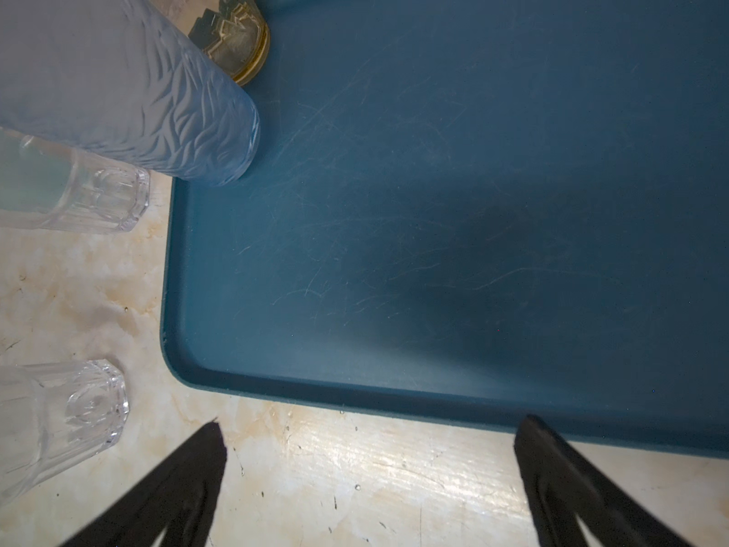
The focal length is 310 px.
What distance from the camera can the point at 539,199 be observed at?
0.16 metres

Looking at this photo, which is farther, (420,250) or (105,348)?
(105,348)

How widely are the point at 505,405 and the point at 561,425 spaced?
24mm

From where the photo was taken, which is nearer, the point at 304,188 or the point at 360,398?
the point at 360,398

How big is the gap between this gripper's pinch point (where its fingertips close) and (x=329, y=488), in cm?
11.9

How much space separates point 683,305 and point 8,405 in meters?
0.36

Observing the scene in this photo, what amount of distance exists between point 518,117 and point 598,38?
0.05 metres

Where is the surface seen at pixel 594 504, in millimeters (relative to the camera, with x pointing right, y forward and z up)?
(48, 65, -45)

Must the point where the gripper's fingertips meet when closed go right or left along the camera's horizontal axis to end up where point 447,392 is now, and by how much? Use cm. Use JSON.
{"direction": "right", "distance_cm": 4.4}

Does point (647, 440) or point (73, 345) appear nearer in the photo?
point (647, 440)

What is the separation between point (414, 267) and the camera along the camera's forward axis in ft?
0.57

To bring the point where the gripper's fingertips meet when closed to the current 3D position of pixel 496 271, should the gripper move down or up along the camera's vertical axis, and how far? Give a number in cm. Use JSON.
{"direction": "up", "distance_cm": 4.7}

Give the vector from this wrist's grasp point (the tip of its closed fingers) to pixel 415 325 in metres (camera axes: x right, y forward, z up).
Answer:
(0.028, 0.077, 0.019)

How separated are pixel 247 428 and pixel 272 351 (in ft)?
0.17

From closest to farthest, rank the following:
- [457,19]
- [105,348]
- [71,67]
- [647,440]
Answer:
[71,67]
[647,440]
[457,19]
[105,348]

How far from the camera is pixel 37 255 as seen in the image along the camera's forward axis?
293 millimetres

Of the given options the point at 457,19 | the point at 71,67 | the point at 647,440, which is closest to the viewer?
the point at 71,67

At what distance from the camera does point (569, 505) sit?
0.07 meters

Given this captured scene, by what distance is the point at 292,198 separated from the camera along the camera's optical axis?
0.20 m

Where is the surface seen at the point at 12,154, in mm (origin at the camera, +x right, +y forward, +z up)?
(-199, 174, 63)

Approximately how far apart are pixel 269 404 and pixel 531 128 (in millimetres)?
219

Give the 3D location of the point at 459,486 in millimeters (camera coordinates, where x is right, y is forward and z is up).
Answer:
(50, 166, -104)

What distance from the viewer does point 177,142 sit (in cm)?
15.8

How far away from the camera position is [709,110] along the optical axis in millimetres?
137

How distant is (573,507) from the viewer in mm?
72

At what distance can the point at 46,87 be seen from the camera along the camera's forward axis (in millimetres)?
108

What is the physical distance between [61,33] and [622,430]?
26.9cm
